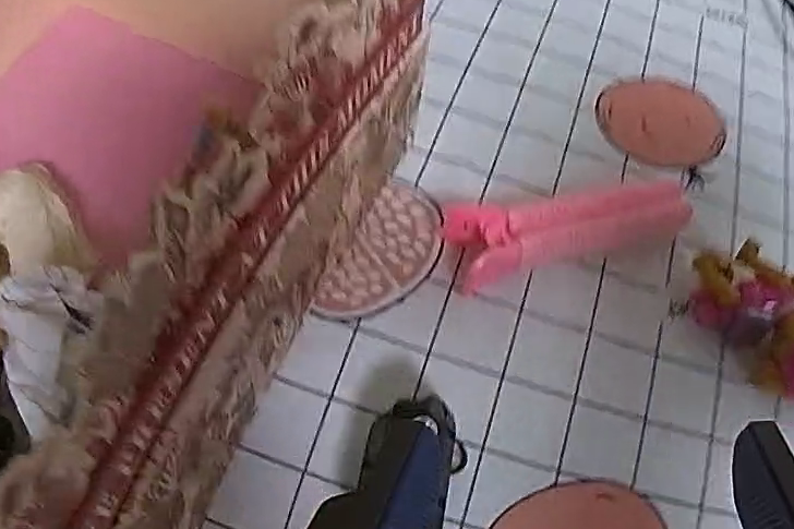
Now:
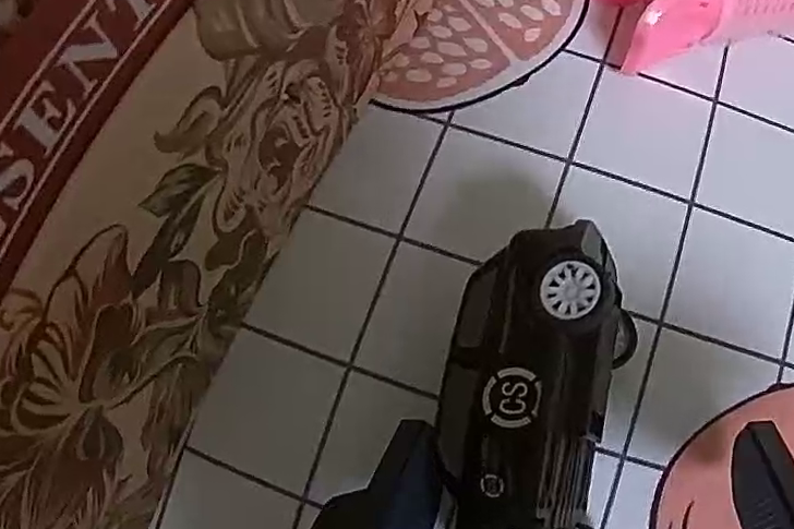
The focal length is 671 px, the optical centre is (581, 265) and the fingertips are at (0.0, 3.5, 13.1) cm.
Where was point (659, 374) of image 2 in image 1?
[482, 477]
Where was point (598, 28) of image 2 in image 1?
[449, 261]
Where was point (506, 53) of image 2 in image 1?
[391, 281]
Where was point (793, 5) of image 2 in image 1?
[575, 244]
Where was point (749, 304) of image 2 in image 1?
[537, 436]
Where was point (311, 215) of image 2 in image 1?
[278, 383]
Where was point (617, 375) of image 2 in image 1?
[454, 478]
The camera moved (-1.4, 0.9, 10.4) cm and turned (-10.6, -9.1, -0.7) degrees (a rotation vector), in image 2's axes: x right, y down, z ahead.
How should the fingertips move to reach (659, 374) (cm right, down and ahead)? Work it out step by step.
In image 1: (482, 477)
Lens distortion: too large to triangulate
Depth: about 13.7 cm
Right of the camera = (x - centre x) * depth / focal length = (659 - 581) * 13.7 / 671 = 1.6 cm
Down from the camera = (y - centre y) * depth / focal length = (374 - 265) * 13.7 / 671 = 2.2 cm
From the fingertips = (right, down, depth) - fingertips = (1.6, 2.2, 13.7) - (0.0, 3.5, 13.1) = (1.6, -1.3, 0.6) cm
Between the fingers? maybe
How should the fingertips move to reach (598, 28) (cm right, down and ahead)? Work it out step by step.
In image 1: (449, 261)
Lens distortion: too large to triangulate
Depth: about 16.2 cm
Right of the camera: about 0.4 cm
Down from the camera: about -6.0 cm
From the fingertips = (right, down, depth) - fingertips = (0.4, -6.0, 16.2) - (0.0, 3.5, 13.1) = (0.4, -9.5, 3.1) cm
Between the fingers? no
